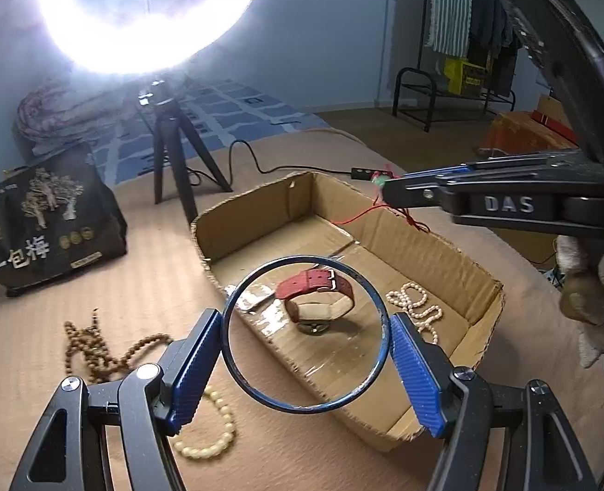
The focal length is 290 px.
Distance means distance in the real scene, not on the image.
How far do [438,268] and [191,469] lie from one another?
282 mm

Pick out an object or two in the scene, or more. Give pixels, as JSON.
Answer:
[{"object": "thin blue bangle", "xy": [302, 334]}, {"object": "red watch", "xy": [320, 292]}]

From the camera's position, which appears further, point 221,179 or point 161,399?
point 221,179

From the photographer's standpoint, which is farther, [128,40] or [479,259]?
[479,259]

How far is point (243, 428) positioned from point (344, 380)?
8.9 centimetres

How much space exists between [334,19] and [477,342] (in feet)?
6.403

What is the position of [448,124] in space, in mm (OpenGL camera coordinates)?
(1111, 912, -1817)

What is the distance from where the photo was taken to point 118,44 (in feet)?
0.664

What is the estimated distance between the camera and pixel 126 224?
0.357m

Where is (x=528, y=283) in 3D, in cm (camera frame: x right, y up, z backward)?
(29.6, -5.1, -28.5)

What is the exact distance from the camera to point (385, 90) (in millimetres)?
1943

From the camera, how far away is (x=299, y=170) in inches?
18.67

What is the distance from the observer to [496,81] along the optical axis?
66.79 inches

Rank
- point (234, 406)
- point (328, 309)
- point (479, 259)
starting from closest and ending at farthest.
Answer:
point (234, 406) < point (328, 309) < point (479, 259)

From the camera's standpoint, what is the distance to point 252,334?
246 millimetres

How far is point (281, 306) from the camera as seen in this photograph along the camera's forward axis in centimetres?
26.5

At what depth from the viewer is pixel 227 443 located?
0.169 metres

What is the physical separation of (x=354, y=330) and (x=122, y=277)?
0.877ft
